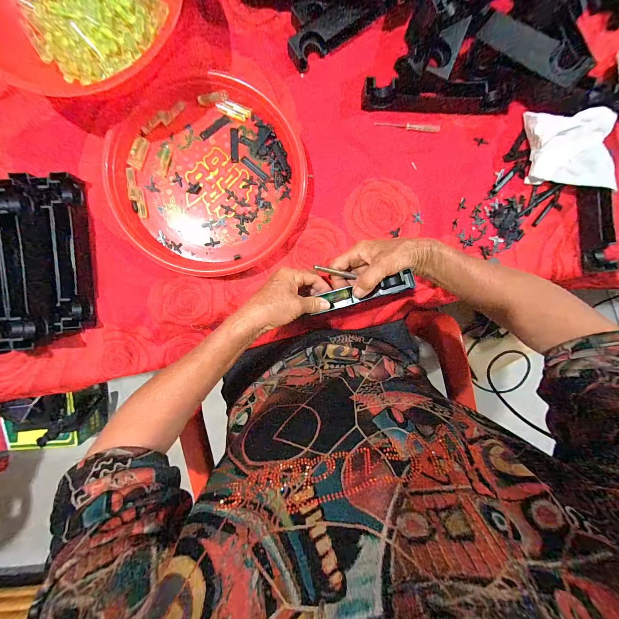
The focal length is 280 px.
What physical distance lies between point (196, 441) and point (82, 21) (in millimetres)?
562

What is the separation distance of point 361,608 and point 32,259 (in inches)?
18.37

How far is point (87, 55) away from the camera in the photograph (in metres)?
0.343

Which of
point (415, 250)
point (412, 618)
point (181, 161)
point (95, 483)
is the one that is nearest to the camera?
point (412, 618)

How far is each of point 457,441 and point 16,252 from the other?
513 mm

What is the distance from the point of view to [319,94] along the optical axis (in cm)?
38.7

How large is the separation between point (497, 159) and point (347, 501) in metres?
0.470

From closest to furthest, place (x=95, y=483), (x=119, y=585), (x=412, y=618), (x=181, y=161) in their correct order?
(x=412, y=618) < (x=119, y=585) < (x=95, y=483) < (x=181, y=161)

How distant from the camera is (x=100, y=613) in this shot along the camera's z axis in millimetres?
161

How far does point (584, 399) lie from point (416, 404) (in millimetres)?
136

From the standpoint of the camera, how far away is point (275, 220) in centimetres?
39.3

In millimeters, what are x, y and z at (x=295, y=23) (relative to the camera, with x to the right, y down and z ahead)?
(-19, -380, 371)

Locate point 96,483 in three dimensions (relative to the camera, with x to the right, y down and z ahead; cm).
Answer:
(-18.0, 14.7, 23.5)

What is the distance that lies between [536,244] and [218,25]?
539 millimetres

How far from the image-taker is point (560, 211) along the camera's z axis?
40.2cm

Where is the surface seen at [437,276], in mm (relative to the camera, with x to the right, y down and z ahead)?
(157, -40, 341)

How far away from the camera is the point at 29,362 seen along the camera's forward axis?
38.7 cm

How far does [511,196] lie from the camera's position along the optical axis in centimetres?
40.0

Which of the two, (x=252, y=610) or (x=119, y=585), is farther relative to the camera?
(x=119, y=585)

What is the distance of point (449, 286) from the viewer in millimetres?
343

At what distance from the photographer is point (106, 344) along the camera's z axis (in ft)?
1.267

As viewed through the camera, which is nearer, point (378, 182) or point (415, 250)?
point (415, 250)
